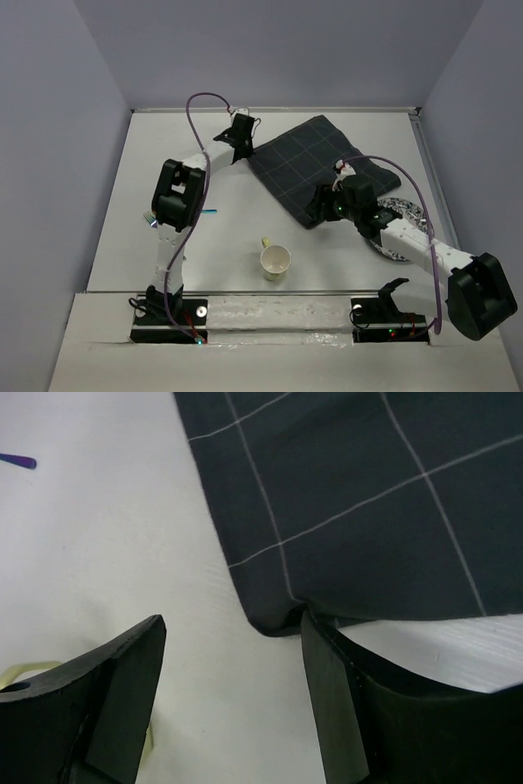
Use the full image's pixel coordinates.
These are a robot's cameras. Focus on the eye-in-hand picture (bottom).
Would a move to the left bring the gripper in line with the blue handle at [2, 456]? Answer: Yes
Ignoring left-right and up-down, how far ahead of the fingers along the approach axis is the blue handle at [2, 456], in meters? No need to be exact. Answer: 0.25 m
